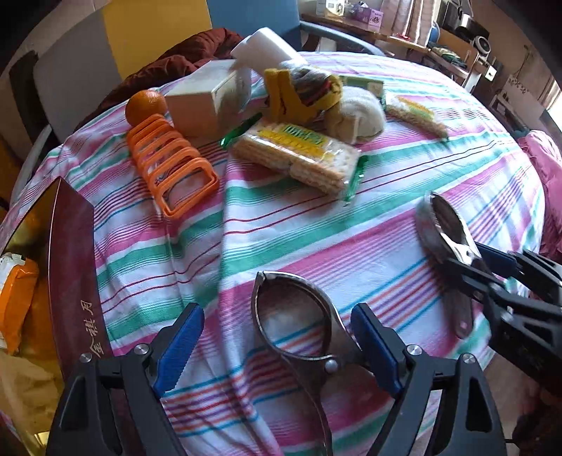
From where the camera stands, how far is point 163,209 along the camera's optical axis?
140 millimetres

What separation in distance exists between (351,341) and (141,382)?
0.100 m

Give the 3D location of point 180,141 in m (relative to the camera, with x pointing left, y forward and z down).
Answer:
(0.079, 0.149, -0.084)

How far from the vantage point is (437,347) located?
105mm

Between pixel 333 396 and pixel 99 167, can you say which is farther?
pixel 99 167

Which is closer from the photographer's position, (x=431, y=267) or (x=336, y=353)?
(x=336, y=353)

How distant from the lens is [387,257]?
0.132m

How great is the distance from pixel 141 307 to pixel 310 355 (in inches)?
4.34

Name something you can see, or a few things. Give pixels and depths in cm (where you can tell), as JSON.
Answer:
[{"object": "cracker packet", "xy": [299, 154], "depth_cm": 14.0}, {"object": "maroon box", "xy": [70, 263]}, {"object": "beige box", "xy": [200, 101], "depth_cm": 14.0}, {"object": "orange rack", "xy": [171, 164], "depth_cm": 14.3}]

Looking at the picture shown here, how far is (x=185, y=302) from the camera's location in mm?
127

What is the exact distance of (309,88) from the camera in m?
0.136

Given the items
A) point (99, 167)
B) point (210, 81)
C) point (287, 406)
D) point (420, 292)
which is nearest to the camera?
point (287, 406)

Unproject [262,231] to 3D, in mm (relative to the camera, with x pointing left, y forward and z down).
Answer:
(9, 138, -8)

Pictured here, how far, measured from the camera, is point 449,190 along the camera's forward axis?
6.31 inches

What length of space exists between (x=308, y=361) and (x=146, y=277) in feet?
0.380

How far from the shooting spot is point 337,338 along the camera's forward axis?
0.102 metres

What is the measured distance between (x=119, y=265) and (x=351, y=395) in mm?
178

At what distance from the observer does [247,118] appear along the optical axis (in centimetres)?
17.8
